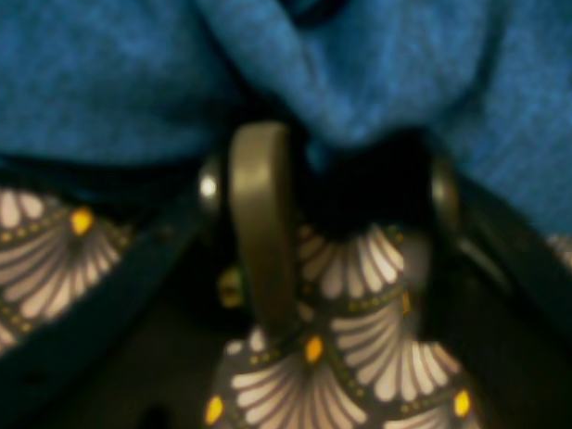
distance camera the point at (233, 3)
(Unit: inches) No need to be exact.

4

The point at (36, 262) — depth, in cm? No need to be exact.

12

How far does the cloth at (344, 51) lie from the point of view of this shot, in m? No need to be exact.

0.10

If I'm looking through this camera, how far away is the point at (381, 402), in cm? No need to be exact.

12

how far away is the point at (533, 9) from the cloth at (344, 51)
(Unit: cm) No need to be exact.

4

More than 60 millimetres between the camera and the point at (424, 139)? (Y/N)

Y

